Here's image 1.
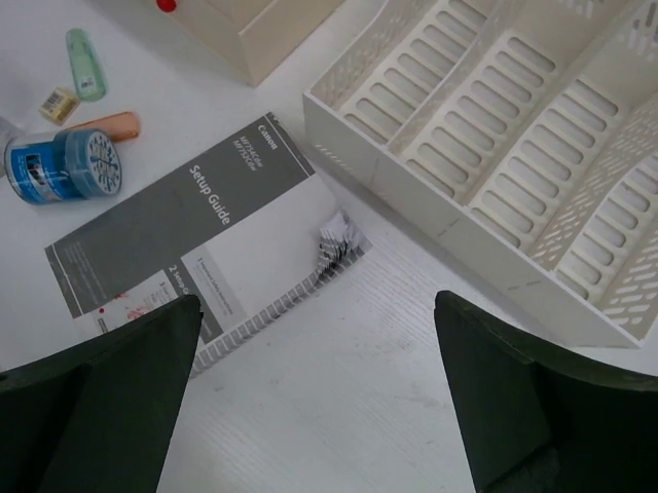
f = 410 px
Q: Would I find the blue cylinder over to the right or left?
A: left
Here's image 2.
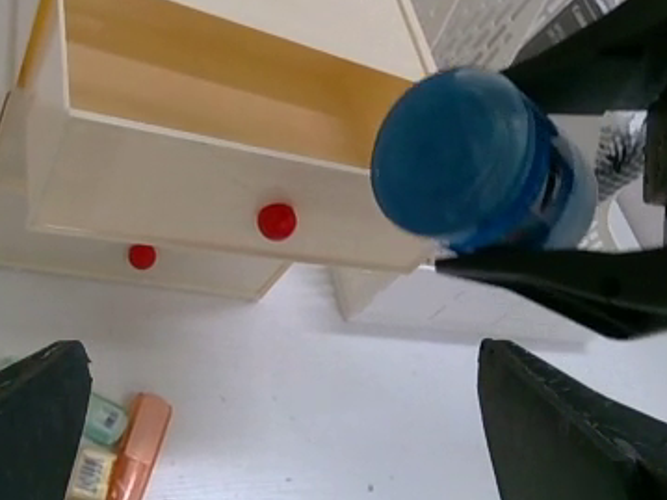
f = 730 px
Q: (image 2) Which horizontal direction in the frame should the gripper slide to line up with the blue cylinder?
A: right
